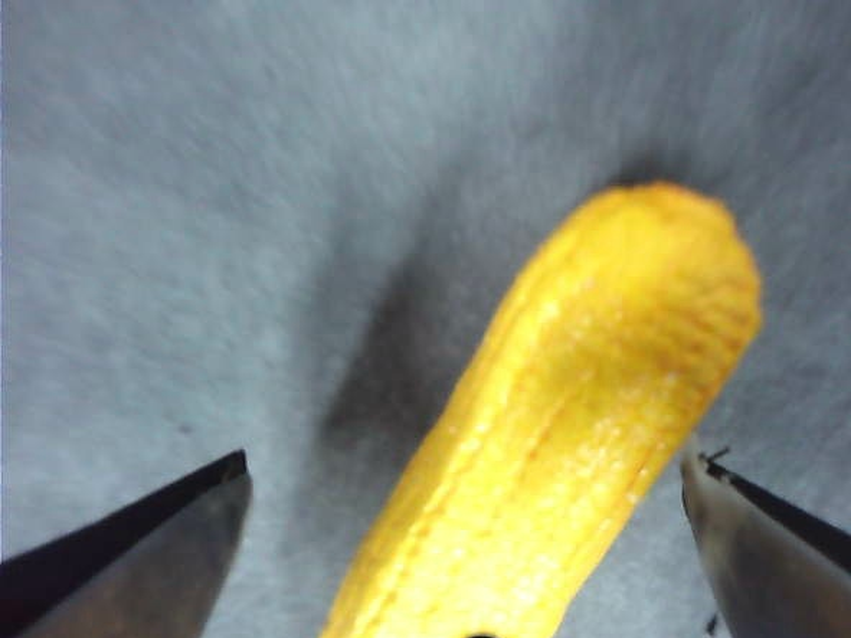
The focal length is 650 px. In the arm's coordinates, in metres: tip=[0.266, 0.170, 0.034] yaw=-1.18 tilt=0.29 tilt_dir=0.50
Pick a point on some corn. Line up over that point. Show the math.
Corn: at (555, 461)
Spot straight below the gripper: (477, 499)
Offset right in the image ≈ 0.014 m
Offset up in the image ≈ 0.010 m
Image right, in the arm's axes = (cos(yaw), sin(yaw)) = (cos(-1.18), sin(-1.18)) = (0.381, -0.925)
Image up, in the arm's axes = (-sin(yaw), cos(yaw)) = (0.925, 0.381)
Move = offset right × image right + offset up × image up = 0.014 × (0.381, -0.925) + 0.010 × (0.925, 0.381) = (0.015, -0.009) m
New position = tip + move = (0.266, 0.170) + (0.015, -0.009) = (0.281, 0.161) m
Length of the move = √(0.015² + (-0.009)²) = 0.017 m
Lined up to begin with (within 0.02 m)? 0.017 < 0.02, so yes
